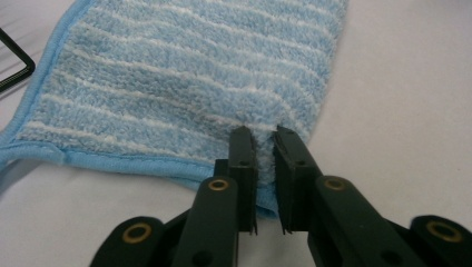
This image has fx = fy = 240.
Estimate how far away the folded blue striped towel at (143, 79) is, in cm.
10.9
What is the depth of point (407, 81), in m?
0.14
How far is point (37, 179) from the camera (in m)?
0.11
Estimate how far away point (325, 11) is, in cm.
14.4
